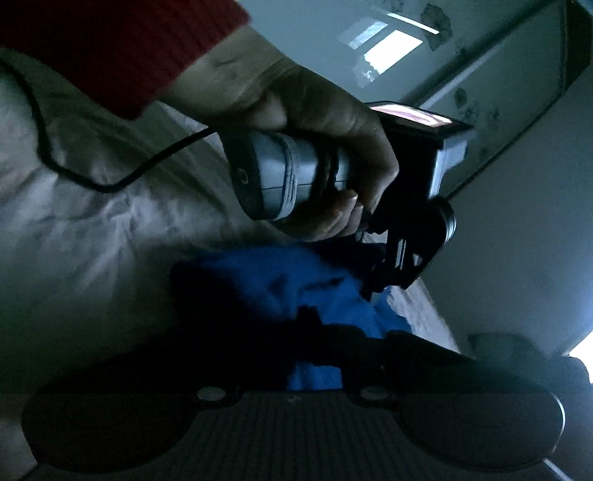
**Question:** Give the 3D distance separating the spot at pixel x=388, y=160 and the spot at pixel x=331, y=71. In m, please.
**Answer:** 0.701

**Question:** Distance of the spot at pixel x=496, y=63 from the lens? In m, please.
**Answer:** 0.702

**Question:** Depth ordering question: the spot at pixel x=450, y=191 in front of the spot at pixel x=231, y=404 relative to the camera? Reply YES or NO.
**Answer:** NO

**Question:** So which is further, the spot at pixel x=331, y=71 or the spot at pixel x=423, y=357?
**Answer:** spot at pixel x=331, y=71

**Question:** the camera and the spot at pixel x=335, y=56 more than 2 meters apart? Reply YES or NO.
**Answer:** NO

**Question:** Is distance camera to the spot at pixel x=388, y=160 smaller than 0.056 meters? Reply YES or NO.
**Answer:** NO

